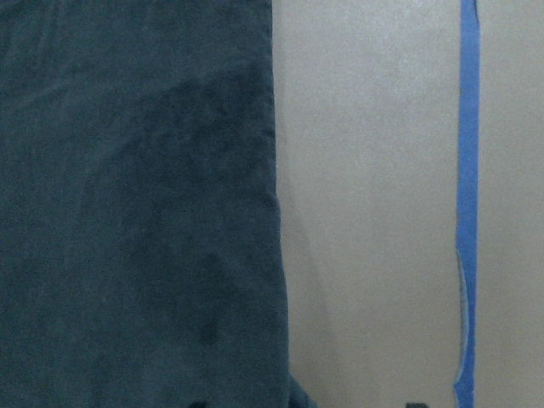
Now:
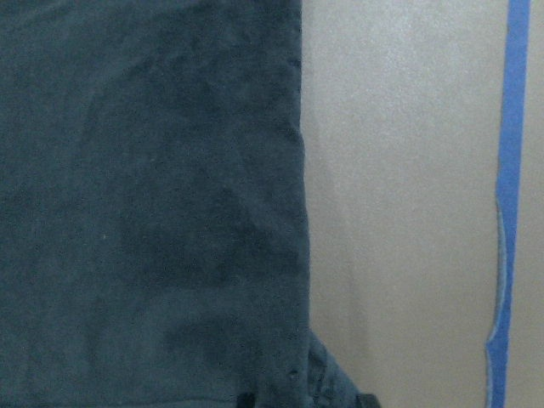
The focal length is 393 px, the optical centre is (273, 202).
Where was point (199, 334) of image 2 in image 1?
[192, 388]
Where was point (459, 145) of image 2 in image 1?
[421, 201]
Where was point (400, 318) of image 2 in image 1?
[374, 364]
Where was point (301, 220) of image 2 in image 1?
[279, 280]
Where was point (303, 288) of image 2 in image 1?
[283, 343]
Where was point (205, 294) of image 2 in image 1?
[196, 350]
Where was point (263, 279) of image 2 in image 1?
[247, 335]
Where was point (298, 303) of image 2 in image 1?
[279, 358]
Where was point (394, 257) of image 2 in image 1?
[367, 307]
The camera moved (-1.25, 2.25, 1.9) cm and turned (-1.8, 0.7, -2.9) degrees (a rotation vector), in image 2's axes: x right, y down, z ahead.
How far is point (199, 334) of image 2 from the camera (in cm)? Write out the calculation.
Match in image 1: (192, 388)
Lens distortion: small
Corrected for the turn = (192, 388) rotated by (1.8, -0.7, 2.9) degrees = (179, 369)
Disparity in y = 369 - 334 = 35 px
Pixels from centre = 369 - 202 = 167 px
Depth = (focal length × move down - pixels from centre × move ahead) / disparity = (393 × 2.25 - 167 × 1.9) / 35 = (884.25 - 317.3) / 35 = 566.95 / 35 = 16.2 cm
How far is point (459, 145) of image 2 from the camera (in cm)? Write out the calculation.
Match in image 1: (421, 201)
Lens distortion: small
Corrected for the turn = (421, 201) rotated by (1.8, -0.7, 2.9) degrees = (416, 196)
Disparity in y = 196 - 145 = 51 px
Pixels from centre = 196 - 202 = -6 px
Depth = (focal length × move down - pixels from centre × move ahead) / disparity = (393 × 2.25 - (-6) × 1.9) / 51 = (884.25 - (-11.4)) / 51 = 895.65 / 51 = 17.6 cm
